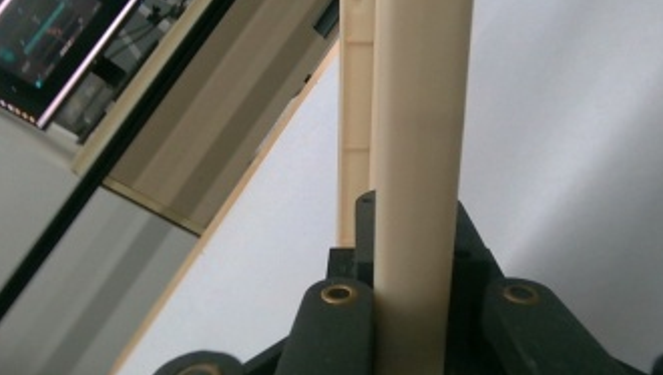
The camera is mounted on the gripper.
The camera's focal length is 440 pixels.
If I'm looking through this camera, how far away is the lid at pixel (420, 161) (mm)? 66
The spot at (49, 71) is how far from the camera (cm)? 157
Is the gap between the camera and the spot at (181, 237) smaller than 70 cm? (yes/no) no
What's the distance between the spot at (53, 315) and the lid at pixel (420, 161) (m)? 1.57
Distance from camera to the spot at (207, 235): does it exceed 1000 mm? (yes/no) no
